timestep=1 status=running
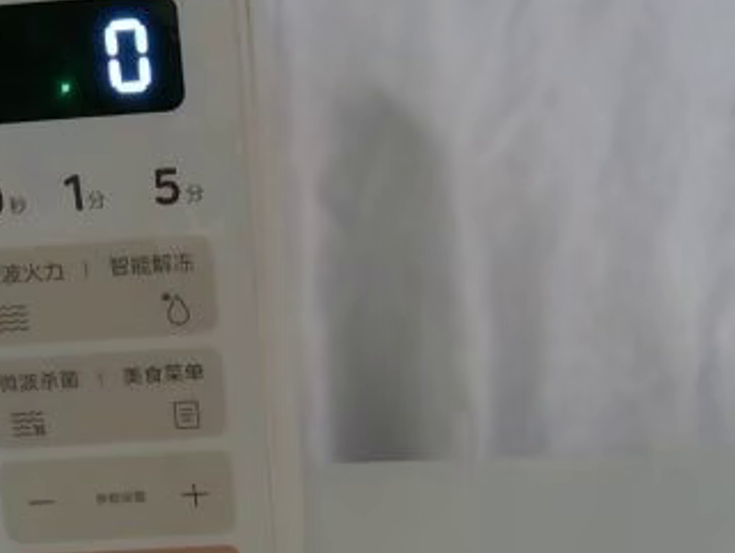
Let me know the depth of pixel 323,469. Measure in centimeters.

That's 48.6 centimeters.

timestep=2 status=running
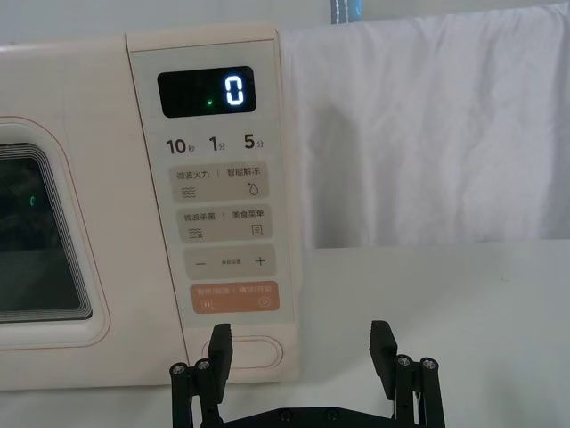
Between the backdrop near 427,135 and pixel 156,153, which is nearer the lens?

It looks like pixel 156,153 is nearer.

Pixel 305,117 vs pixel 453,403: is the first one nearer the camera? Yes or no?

No

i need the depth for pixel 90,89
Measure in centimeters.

Roughly 19.5 centimeters from the viewpoint.

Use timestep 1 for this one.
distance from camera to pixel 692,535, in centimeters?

Around 41.7 centimeters.

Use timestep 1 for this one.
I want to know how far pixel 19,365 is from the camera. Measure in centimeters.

Roughly 20.7 centimeters from the viewpoint.

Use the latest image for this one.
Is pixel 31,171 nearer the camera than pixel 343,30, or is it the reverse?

It's pixel 31,171.

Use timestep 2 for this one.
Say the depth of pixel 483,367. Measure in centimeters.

27.9 centimeters.

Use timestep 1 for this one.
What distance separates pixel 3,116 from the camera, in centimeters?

Looks like 19.4 centimeters.

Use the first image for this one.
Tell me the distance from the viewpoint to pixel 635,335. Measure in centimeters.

That's 57.2 centimeters.

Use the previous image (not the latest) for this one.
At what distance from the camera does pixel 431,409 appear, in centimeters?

Roughly 57.8 centimeters.

